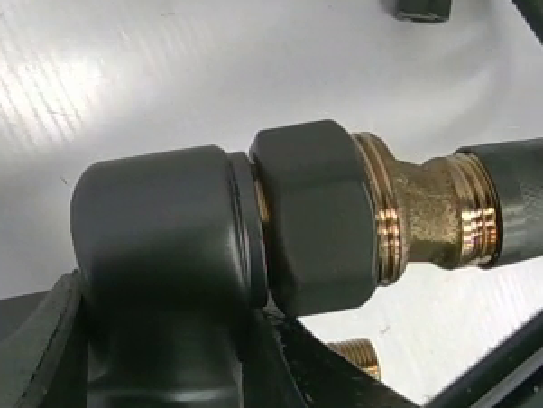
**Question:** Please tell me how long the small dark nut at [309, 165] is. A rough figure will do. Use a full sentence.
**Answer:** Based on the photo, the length of the small dark nut at [309, 165] is estimated at 3 centimetres.

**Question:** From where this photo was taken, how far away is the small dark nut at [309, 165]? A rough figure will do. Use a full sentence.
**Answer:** Along the camera's viewing axis, the small dark nut at [309, 165] is 12 centimetres out.

